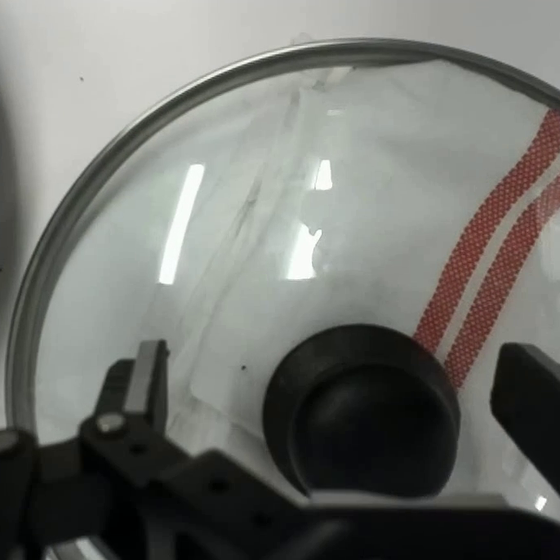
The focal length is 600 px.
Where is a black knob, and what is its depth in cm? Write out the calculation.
Pixel: (370, 425)
Opposite edges: (263, 404), (460, 414)
Span in the image = √((460 − 263)² + (414 − 404)²) = 197 px
Real span ≈ 6.0 cm
Depth = focal length × real span ÷ span in the image = 600 × 6.0 ÷ 197 = 18.3 cm
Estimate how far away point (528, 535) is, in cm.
9.0
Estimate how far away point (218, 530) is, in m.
0.083
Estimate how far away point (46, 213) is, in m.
0.240
